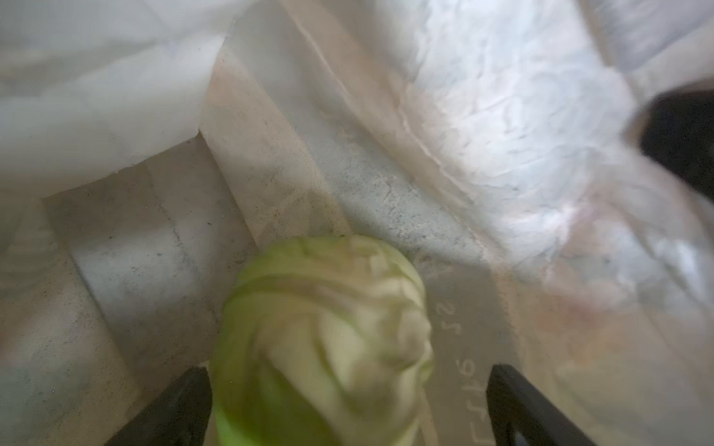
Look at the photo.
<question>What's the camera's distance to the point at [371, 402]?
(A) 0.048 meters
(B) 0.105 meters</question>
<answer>(B)</answer>
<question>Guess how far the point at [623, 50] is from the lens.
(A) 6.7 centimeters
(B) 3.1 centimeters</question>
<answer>(A)</answer>
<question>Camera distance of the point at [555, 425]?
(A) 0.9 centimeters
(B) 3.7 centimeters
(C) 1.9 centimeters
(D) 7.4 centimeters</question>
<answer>(D)</answer>
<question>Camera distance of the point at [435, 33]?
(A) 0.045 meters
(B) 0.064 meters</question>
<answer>(B)</answer>
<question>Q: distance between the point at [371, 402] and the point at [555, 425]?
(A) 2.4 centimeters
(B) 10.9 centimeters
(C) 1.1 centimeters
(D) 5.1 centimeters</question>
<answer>(D)</answer>
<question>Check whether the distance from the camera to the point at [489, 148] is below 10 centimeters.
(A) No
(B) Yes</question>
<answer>(B)</answer>
